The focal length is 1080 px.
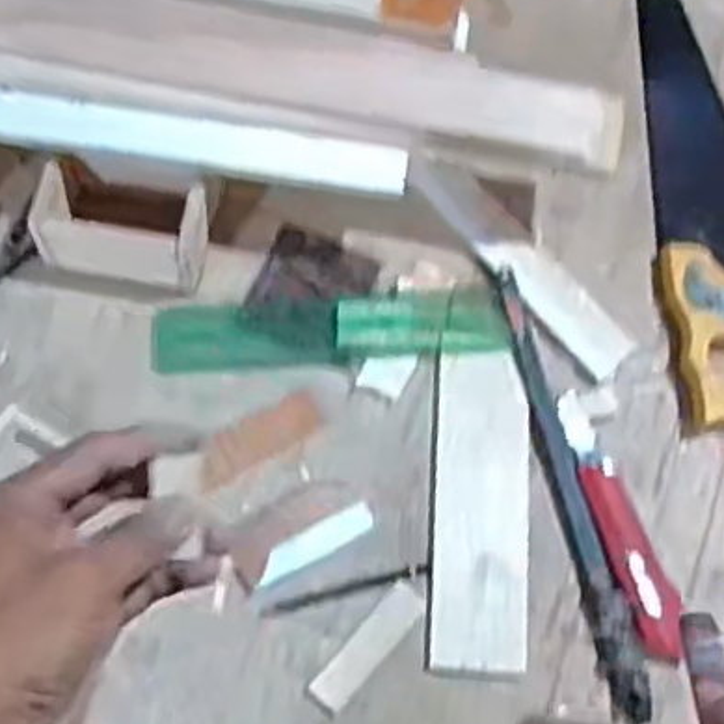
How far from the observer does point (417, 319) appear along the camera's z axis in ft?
2.531

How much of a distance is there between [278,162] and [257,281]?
85 millimetres

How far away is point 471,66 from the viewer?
735 mm

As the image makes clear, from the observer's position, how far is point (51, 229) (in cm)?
74.3

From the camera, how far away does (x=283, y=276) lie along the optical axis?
77.9 cm

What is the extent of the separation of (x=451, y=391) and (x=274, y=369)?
0.408ft

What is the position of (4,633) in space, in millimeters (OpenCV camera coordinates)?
(-119, 91, 356)

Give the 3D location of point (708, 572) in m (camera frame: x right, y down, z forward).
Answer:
(0.229, 0.139, 0.716)

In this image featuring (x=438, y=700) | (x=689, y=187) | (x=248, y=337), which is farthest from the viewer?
(x=689, y=187)

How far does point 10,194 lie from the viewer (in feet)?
2.603

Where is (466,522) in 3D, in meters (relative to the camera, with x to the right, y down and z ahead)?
(0.069, 0.107, 0.717)

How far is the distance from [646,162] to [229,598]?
45.9 centimetres

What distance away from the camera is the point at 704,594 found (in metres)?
0.709

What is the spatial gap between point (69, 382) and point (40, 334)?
43 mm

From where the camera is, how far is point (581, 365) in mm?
762

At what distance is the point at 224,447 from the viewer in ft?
2.404

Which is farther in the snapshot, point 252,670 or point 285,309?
point 285,309

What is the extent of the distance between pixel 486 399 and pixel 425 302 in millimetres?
83

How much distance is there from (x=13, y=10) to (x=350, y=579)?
447mm

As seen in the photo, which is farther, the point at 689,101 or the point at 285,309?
the point at 689,101

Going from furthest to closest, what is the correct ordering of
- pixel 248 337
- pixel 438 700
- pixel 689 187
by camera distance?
1. pixel 689 187
2. pixel 248 337
3. pixel 438 700

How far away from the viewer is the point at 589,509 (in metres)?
0.721

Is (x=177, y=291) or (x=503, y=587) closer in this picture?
(x=503, y=587)
